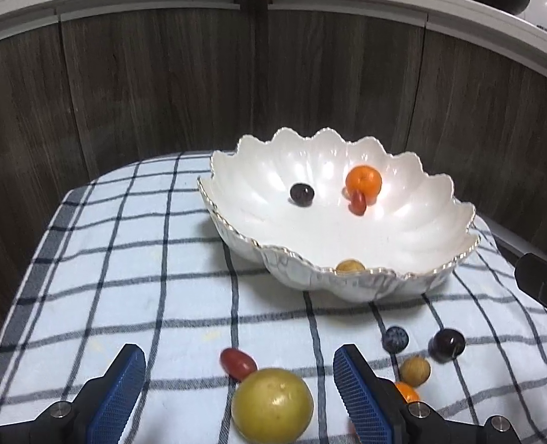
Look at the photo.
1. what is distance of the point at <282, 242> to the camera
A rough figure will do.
31cm
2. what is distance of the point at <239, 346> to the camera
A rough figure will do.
21cm
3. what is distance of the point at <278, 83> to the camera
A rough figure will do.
67cm
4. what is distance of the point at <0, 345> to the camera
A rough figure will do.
17cm
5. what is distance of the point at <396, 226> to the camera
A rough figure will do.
35cm
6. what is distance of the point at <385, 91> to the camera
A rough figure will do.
53cm
